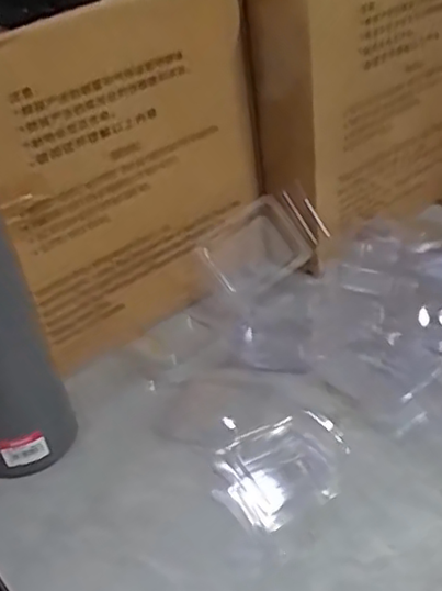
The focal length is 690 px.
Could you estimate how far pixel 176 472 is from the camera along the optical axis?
0.508m

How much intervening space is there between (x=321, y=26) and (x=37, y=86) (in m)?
0.234

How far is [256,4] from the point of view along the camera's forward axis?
24.76 inches

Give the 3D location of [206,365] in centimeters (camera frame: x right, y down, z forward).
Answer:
(-1.2, 6.5, 62.1)

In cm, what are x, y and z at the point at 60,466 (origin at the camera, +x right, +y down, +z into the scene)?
(-12.7, 13.7, 54.6)

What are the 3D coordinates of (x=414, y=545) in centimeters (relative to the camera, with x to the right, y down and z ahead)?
(12.8, 16.5, 43.2)

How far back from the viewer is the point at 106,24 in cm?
56.0

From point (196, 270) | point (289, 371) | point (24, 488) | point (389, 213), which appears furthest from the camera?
point (389, 213)

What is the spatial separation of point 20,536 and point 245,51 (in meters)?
0.447

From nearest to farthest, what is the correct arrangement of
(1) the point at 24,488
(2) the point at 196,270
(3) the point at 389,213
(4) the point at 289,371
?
1. (1) the point at 24,488
2. (4) the point at 289,371
3. (2) the point at 196,270
4. (3) the point at 389,213

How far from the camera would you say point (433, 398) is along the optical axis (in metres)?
0.529

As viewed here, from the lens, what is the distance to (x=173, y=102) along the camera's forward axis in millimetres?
619

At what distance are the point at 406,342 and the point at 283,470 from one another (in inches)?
6.18

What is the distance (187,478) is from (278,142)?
333 millimetres

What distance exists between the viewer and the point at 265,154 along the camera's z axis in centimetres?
68.9

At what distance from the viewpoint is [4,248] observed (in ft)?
1.577

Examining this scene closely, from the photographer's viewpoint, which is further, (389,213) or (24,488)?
(389,213)

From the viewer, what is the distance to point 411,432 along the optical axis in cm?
51.4

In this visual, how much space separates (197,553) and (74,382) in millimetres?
239

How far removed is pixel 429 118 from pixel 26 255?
44.2 centimetres

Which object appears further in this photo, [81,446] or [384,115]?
[384,115]

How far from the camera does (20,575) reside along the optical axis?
0.451 metres
